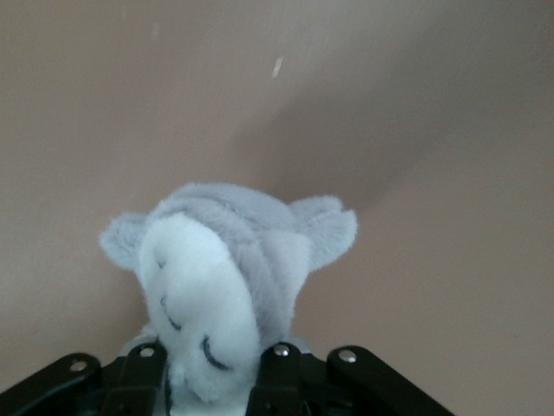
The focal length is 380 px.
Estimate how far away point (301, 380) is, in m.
0.10
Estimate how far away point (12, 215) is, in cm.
28.0
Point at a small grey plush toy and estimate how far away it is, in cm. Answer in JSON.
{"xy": [222, 257], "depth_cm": 12.8}
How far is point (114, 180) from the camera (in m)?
0.27
